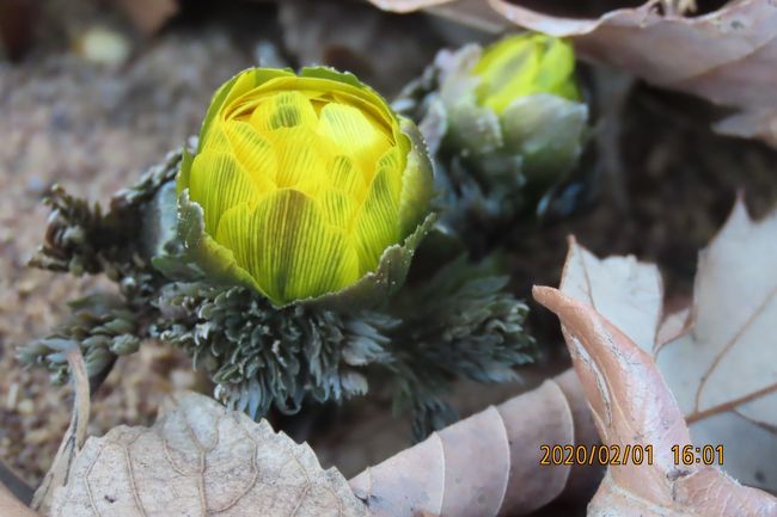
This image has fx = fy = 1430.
### Find how much deeper the spot at pixel (473, 69) is than the yellow petal at (288, 247) in this image. Reply in plain English.
The depth gap between the yellow petal at (288, 247) and the farther spot at pixel (473, 69) is 3.6 centimeters.

### Say the depth of the dried brown leaf at (616, 290). Reply in plain English.
The camera sees the dried brown leaf at (616, 290) at a depth of 17.7 centimeters.

### From where this photo was taken, how far away is the fallen leaf at (69, 434)? Reply in plain English.
The z-distance from the camera to the fallen leaf at (69, 434) is 16.2 centimeters.

### Distance of the adonis flower at (306, 183) from the lens? Reply in plain English.
Relative to the camera, the adonis flower at (306, 183) sits at a depth of 15.8 centimeters.

### For this photo, is the spot at pixel (719, 61) or the green sepal at (377, 278) closer to the camera? Reply in plain English.
Between the spot at pixel (719, 61) and the green sepal at (377, 278), the one closer to the camera is the green sepal at (377, 278).

### How far back from the lens is the spot at pixel (420, 182)? Reply in plain English.
The distance between the lens and the spot at pixel (420, 182) is 16.3 centimeters.

